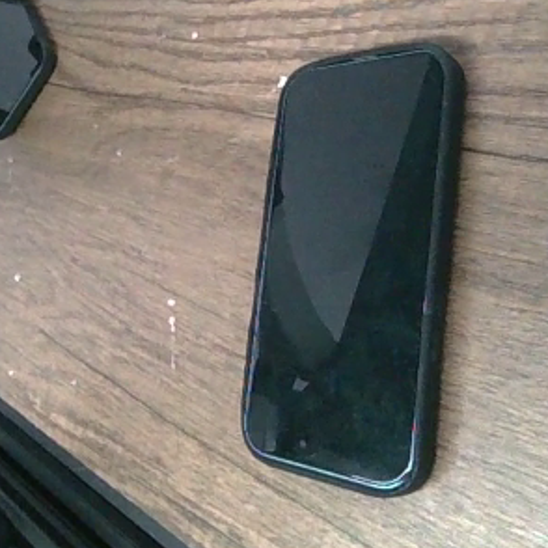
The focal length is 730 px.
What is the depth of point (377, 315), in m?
0.242
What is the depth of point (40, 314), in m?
0.405
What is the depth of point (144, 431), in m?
0.329
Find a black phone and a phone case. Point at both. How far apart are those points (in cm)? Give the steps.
Black phone: pixel (345, 334), depth ≈ 24.9 cm
Phone case: pixel (424, 440), depth ≈ 22.6 cm
Offset across the image ≈ 3.6 cm
Depth offset = 24.9 - 22.6 = 2.3 cm
Straight-line distance = √(offset across the image² + depth offset²) = √(3.6² + 2.3²) = 4.3 cm
